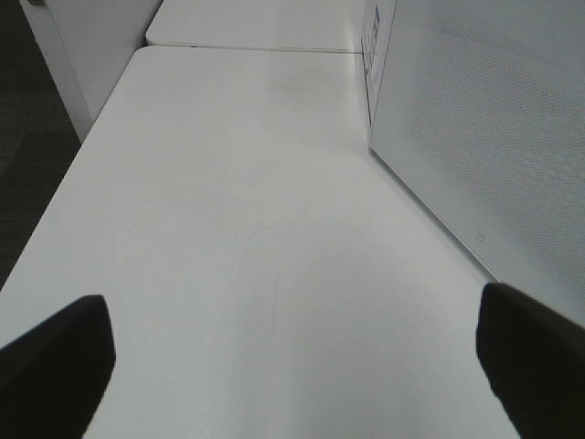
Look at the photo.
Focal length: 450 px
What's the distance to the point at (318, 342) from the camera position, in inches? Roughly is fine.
15 in
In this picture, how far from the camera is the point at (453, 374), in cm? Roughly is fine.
37 cm
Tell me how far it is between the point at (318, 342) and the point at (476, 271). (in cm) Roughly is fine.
17 cm
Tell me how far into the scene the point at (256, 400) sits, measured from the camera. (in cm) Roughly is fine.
35 cm
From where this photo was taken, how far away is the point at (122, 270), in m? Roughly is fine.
0.43 m
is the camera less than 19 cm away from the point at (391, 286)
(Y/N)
N
